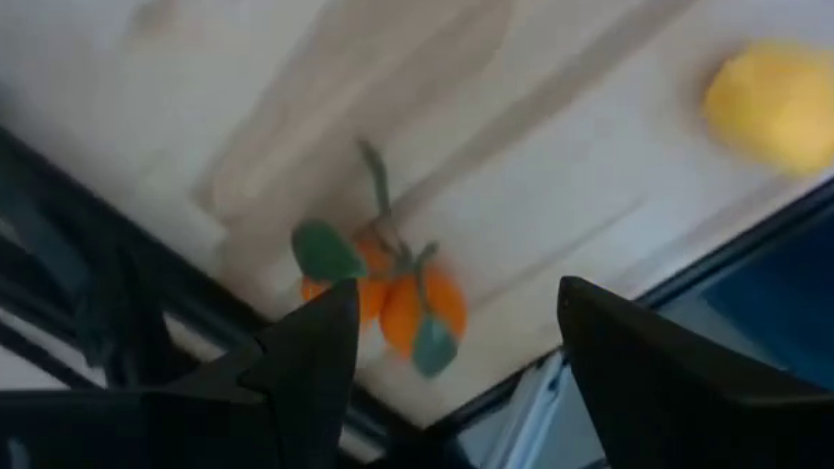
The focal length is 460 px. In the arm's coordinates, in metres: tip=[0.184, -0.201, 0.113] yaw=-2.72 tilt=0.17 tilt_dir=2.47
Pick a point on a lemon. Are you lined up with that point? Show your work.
Lemon: at (783, 100)
Spot straight below the gripper: (417, 133)
Error right in the image ≈ 0.141 m
Error up in the image ≈ 0.023 m
Image right, in the arm's axes = (cos(yaw), sin(yaw)) = (cos(-2.72), sin(-2.72)) = (-0.912, -0.409)
Image up, in the arm's axes = (-sin(yaw), cos(yaw)) = (0.409, -0.912)
Move = error right × image right + error up × image up = 0.141 × (-0.912, -0.409) + 0.023 × (0.409, -0.912) = (-0.119, -0.079) m
Goal = tip + move = (0.184, -0.201) + (-0.119, -0.079) = (0.065, -0.280) m
Distance to move = √((-0.119)² + (-0.079)²) = 0.143 m
Lined up (within 0.02 m)? 0.143 ≥ 0.02, so no
